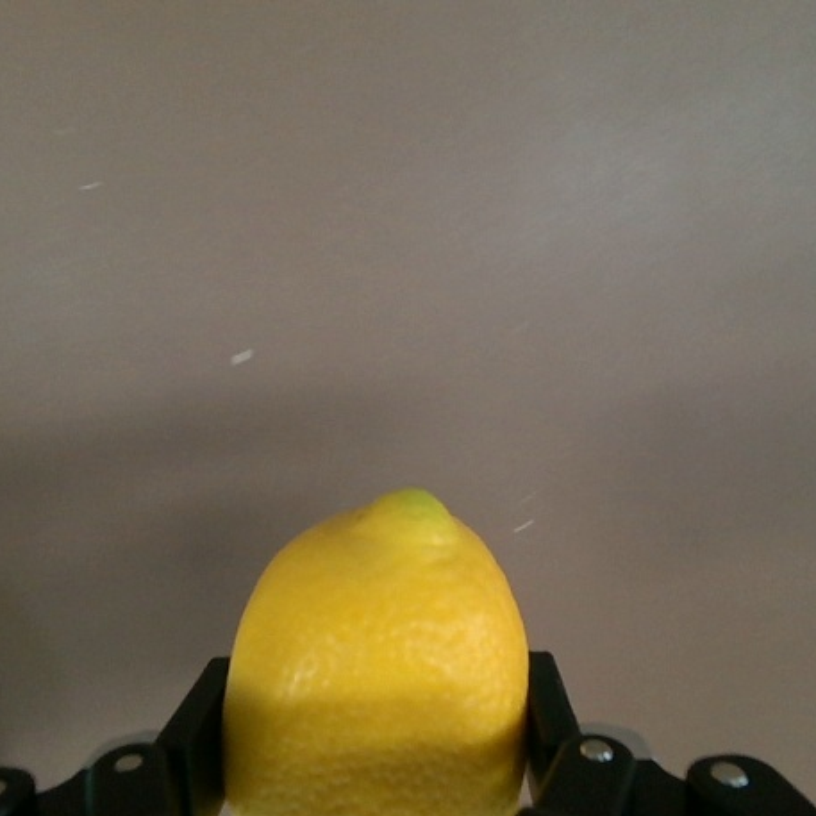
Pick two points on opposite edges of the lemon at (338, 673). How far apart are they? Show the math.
Real span ≈ 5.9 cm
Edge pixels: (229, 673), (525, 673)
Span in pixels = 525 − 229 = 296 px
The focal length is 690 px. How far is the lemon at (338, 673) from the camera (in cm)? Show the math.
Distance from the camera = focal length × real span / span in pixels = 690 × 5.9 / 296 = 13.8 cm
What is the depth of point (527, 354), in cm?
33.5
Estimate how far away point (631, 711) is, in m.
0.370
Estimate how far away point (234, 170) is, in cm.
31.8
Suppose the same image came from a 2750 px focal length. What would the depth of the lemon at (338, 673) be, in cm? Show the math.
Distance from the camera = focal length × real span / span in pixels = 2750 × 5.9 / 296 = 54.8 cm
